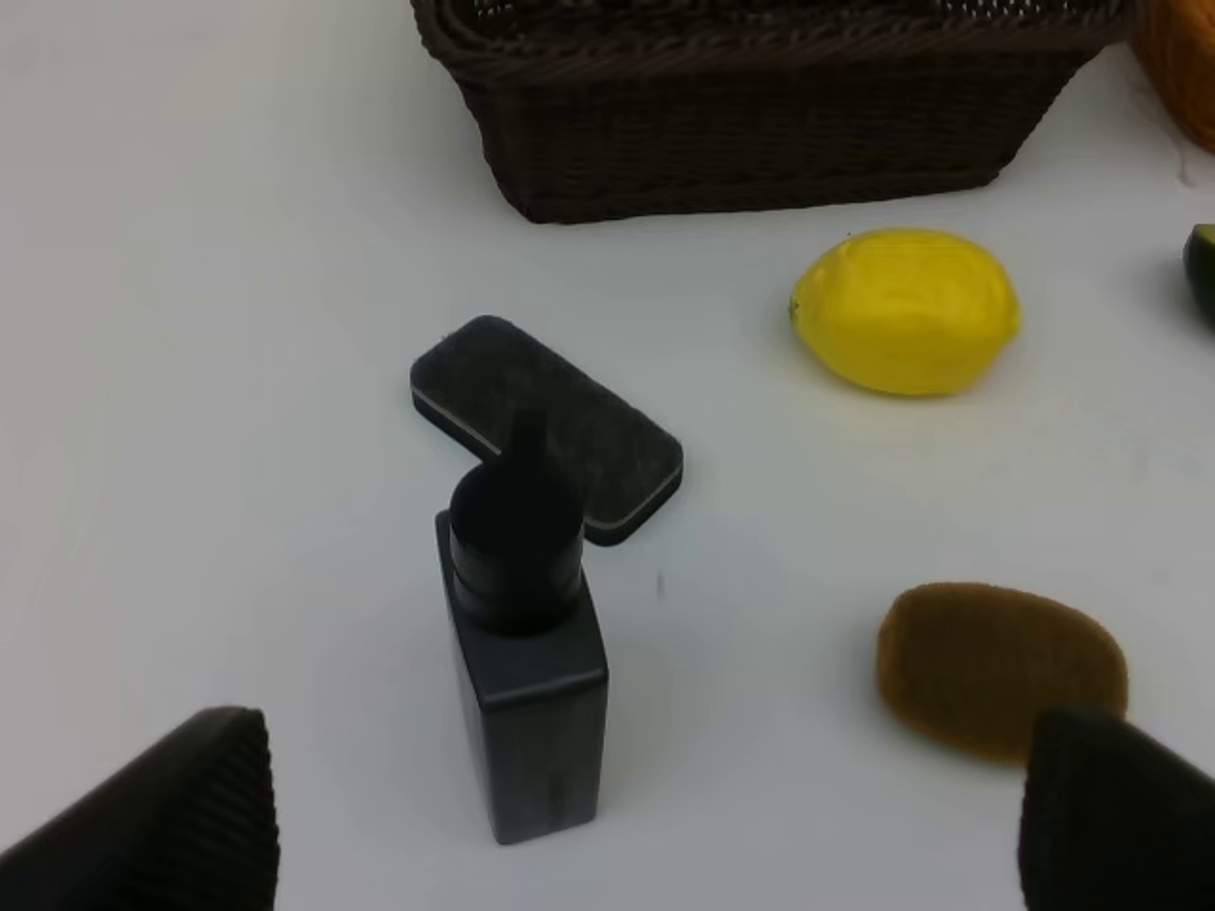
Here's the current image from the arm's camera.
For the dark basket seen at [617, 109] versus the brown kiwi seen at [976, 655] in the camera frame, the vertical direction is up.
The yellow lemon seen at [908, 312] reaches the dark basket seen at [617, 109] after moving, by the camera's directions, 112 mm left, 89 mm up and 34 mm forward.
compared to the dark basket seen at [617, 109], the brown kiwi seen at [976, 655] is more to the right in this shot.
